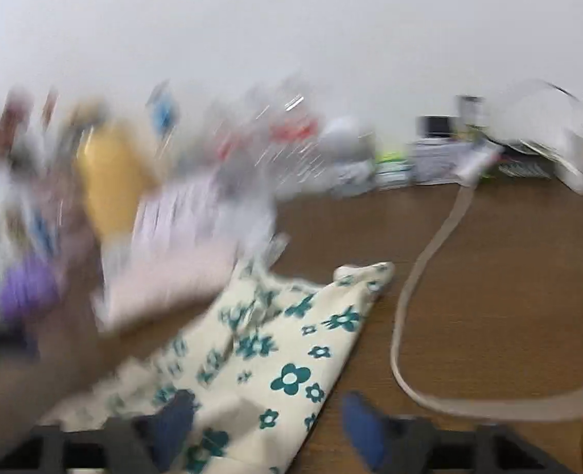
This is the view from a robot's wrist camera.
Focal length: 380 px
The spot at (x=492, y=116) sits 57.3 cm from the camera.
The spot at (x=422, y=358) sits 26.9 cm from the camera.
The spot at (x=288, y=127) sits 65.0 cm from the camera.
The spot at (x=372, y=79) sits 61.1 cm from the camera.
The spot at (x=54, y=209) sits 76.8 cm from the camera.
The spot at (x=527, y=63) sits 50.4 cm from the camera.
